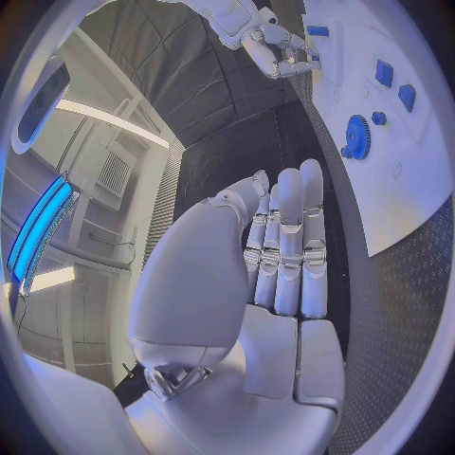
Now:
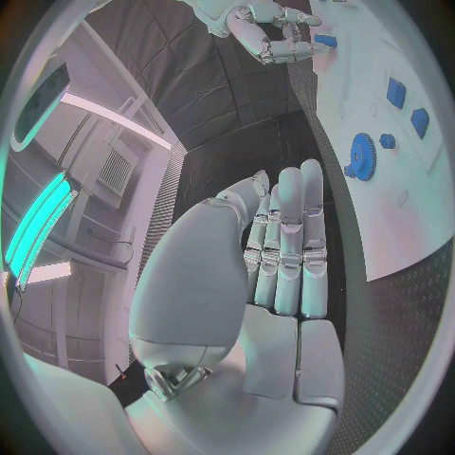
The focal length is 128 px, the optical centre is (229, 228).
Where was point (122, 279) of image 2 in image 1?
[126, 280]
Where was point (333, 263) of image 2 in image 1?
[334, 250]
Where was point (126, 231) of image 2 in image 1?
[127, 232]
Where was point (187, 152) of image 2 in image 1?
[185, 149]
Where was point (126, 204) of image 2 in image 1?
[126, 205]
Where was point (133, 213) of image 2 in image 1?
[133, 214]
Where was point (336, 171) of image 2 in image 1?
[333, 155]
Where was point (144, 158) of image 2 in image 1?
[142, 159]
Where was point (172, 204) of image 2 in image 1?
[172, 201]
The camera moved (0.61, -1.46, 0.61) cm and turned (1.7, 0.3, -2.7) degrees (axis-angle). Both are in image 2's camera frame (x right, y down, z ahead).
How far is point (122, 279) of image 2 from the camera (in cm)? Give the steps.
Match in image 1: (126, 280)
Lens distortion: too large to triangulate
Estimated depth ≈ 121.8 cm
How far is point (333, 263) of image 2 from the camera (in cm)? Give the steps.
Match in image 1: (334, 250)
Lens distortion: too large to triangulate
Estimated depth ≈ 53.7 cm
